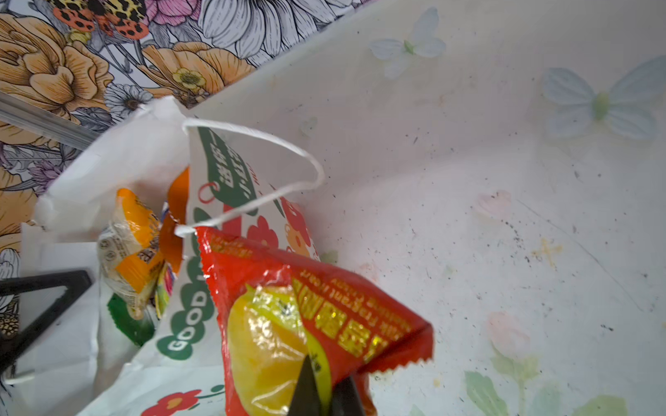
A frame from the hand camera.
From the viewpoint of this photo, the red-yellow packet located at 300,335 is 8.2 centimeters away.
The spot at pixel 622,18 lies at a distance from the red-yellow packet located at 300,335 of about 45.7 centimeters.
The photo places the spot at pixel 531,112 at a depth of 32.9 centimeters.
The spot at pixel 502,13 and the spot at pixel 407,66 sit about 12.7 centimeters from each other.
